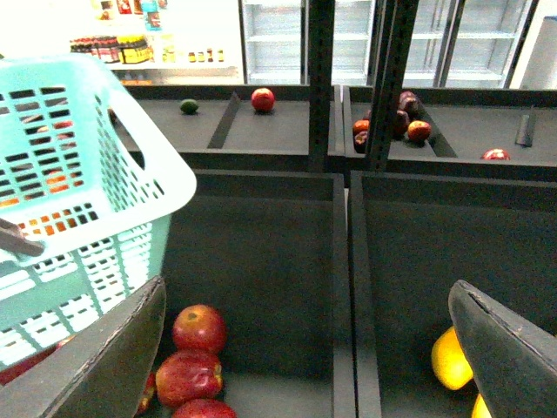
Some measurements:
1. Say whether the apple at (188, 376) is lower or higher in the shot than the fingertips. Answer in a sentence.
The apple at (188, 376) is lower in the shot.
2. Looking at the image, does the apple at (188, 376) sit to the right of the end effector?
no
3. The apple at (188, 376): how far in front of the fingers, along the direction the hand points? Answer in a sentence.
Moving straight along its axis, the tool tip reaches the level of the apple at (188, 376) after 20.7 cm.
